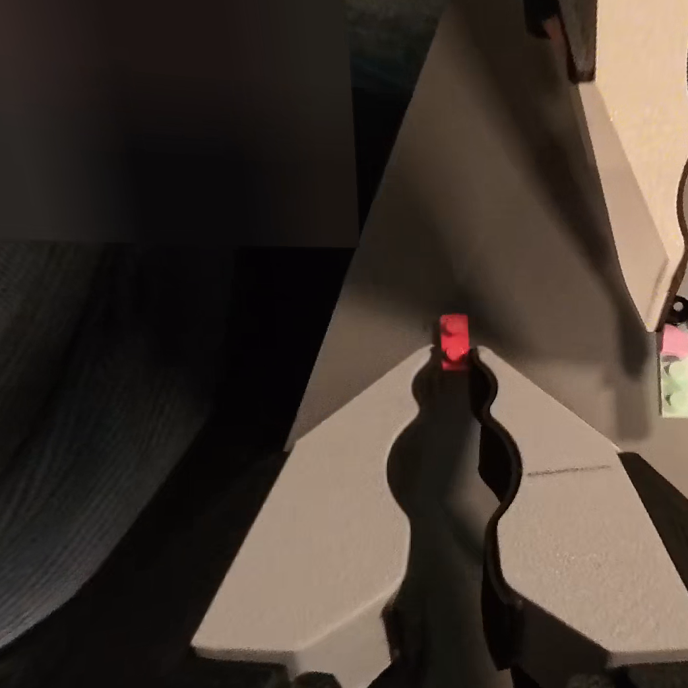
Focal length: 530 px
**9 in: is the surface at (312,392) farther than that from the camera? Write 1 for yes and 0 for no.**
0

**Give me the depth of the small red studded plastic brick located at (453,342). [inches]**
5.8 in

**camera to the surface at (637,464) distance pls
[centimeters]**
8.2 cm

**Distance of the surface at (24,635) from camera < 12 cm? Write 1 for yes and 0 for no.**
0

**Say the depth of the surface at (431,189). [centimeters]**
17.1 cm

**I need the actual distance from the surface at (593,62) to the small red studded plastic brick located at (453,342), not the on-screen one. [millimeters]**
74 mm

